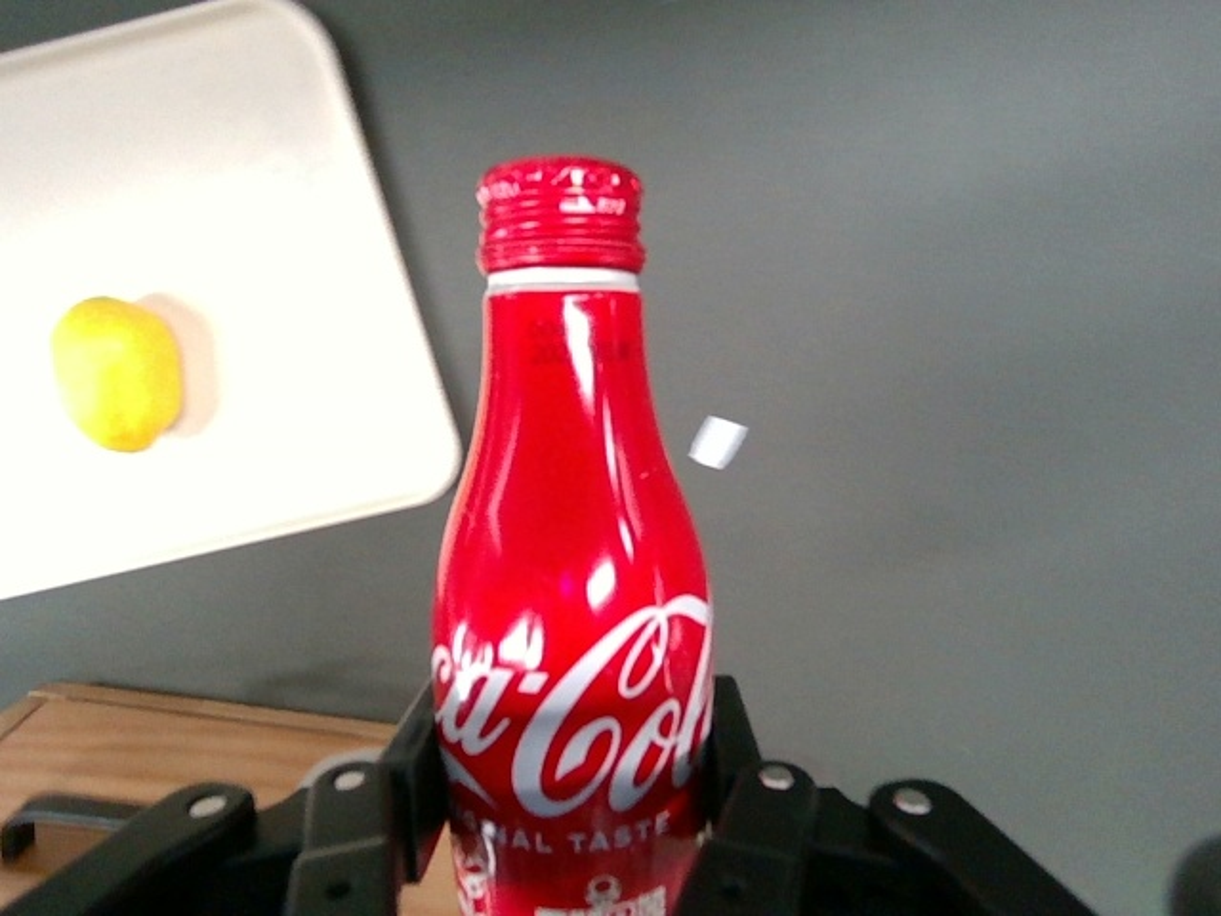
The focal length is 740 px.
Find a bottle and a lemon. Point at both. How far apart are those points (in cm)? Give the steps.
Bottle: pixel (575, 611), depth ≈ 10.8 cm
Lemon: pixel (117, 357), depth ≈ 36.6 cm
Offset in the image plane ≈ 25.7 cm
Depth offset = 36.6 - 10.8 = 25.8 cm
Total distance = √(offset in the image plane² + depth offset²) = √(25.7² + 25.8²) = 36.4 cm
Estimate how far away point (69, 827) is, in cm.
38.7
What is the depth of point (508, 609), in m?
0.110
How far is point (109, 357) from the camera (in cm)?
36.5
